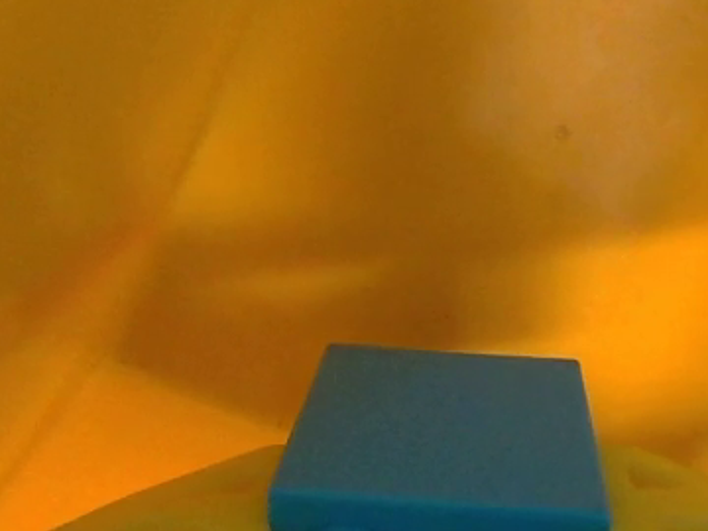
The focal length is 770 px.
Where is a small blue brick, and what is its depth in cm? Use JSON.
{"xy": [439, 508], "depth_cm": 6.3}
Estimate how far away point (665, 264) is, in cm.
11.7
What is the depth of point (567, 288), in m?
0.117
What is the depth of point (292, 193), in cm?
11.2
